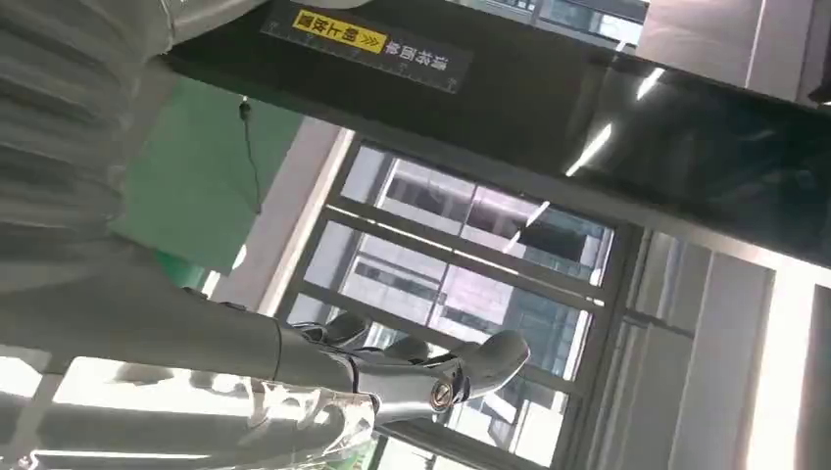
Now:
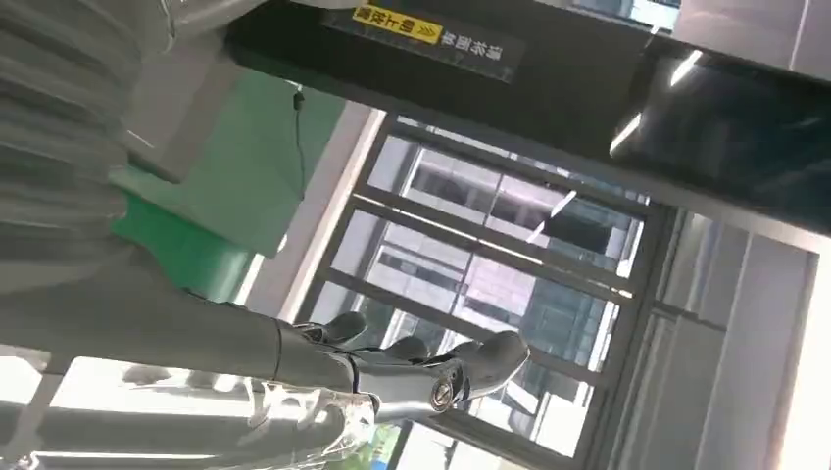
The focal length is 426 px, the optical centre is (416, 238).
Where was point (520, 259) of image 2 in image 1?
[496, 270]
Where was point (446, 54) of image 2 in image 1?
[390, 64]
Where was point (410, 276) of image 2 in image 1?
[387, 286]
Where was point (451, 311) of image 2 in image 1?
[427, 323]
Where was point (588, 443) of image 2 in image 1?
[564, 452]
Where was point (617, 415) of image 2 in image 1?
[593, 424]
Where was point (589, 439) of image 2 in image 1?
[565, 448]
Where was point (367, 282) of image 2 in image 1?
[342, 294]
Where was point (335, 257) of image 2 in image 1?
[308, 269]
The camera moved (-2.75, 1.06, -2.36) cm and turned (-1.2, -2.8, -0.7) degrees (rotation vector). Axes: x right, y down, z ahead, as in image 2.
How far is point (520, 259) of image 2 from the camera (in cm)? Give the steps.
In image 1: (496, 270)
Lens distortion: small
Corrected for the turn = (496, 270) rotated by (1.2, 2.8, 0.7) degrees = (517, 262)
Parallax in x = 517 - 520 = -3 px, too small to triangulate
Depth by eye ≈ 256.4 cm
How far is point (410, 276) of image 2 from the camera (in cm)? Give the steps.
In image 1: (387, 286)
Lens distortion: small
Corrected for the turn = (387, 286) rotated by (1.2, 2.8, 0.7) degrees = (407, 277)
Parallax in x = 407 - 410 = -3 px, too small to triangulate
Depth by eye ≈ 264.5 cm
